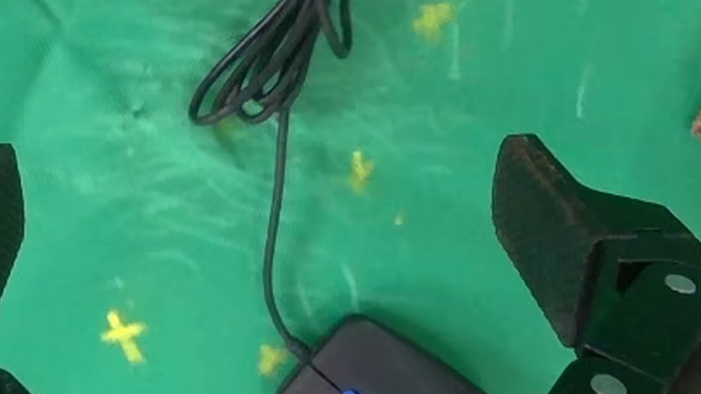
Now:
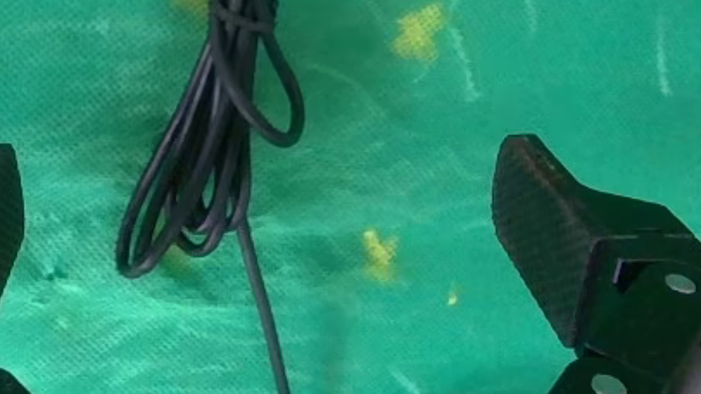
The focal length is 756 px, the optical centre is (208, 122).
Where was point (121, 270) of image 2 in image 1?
[190, 120]
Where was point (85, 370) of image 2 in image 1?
[132, 193]
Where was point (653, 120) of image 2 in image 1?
[566, 132]
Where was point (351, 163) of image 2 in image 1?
[361, 97]
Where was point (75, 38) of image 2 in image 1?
out of view
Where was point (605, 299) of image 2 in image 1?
on the gripper
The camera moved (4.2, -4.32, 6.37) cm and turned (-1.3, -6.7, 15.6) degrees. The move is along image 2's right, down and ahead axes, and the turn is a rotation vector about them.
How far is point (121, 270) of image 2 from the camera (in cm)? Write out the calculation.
Match in image 1: (190, 120)
Lens distortion: small
Corrected for the turn = (190, 120) rotated by (1.3, 6.7, -15.6) degrees = (275, 96)
Disparity in y = 96 - 270 = -174 px
Pixels from centre = 96 - 122 = -26 px
Depth = (focal length × move down - pixels from centre × move ahead) / disparity = (756 × (-4.32) - (-26) × 6.37) / (-174) = (-3265.92 - (-165.62)) / (-174) = -3100.3 / (-174) = 17.8 cm
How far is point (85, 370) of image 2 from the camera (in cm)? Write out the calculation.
Match in image 1: (132, 193)
Lens distortion: small
Corrected for the turn = (132, 193) rotated by (1.3, 6.7, -15.6) degrees = (239, 181)
Disparity in y = 181 - 370 = -189 px
Pixels from centre = 181 - 122 = 59 px
Depth = (focal length × move down - pixels from centre × move ahead) / disparity = (756 × (-4.32) - 59 × 6.37) / (-189) = (-3265.92 - 375.83) / (-189) = -3641.75 / (-189) = 19.3 cm
